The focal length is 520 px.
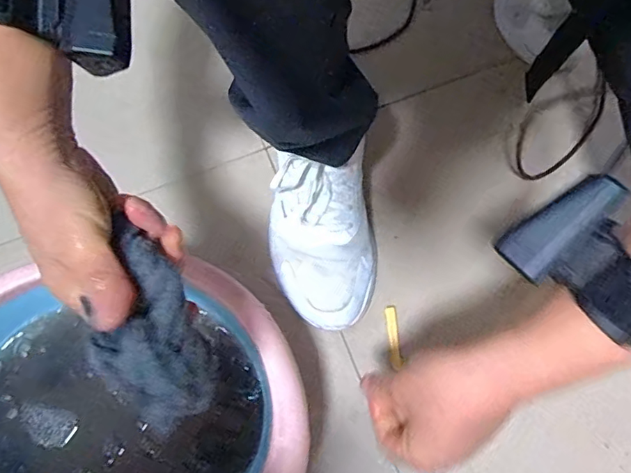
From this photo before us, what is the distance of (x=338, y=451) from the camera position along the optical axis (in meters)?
0.48

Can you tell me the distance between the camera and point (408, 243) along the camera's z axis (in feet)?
1.75

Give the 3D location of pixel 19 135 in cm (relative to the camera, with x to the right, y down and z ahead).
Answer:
(-16.2, -5.5, 28.2)

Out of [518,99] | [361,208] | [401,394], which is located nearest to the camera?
[401,394]

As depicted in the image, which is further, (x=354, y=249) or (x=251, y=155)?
(x=251, y=155)

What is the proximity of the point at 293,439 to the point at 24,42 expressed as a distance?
0.31m

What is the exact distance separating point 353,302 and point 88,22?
0.31 m

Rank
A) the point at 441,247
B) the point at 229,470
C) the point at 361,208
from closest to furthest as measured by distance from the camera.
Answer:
the point at 229,470, the point at 361,208, the point at 441,247

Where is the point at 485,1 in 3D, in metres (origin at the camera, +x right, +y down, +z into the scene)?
(0.200, -0.276, 0.606)

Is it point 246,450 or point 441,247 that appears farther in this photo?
point 441,247

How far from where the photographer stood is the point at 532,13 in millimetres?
566

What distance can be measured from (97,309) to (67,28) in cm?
15.5

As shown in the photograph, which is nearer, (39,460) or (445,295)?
(39,460)

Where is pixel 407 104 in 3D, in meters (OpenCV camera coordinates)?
(0.104, -0.149, 0.582)

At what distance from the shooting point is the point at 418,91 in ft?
1.93

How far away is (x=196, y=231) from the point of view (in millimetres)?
569

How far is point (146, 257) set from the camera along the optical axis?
29.0 centimetres

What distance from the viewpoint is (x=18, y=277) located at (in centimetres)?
42.6

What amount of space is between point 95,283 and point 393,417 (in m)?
0.23

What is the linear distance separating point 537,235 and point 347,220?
0.679ft

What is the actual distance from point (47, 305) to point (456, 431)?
0.36 meters

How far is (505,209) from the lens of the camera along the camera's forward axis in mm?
548

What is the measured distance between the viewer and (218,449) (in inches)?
16.84
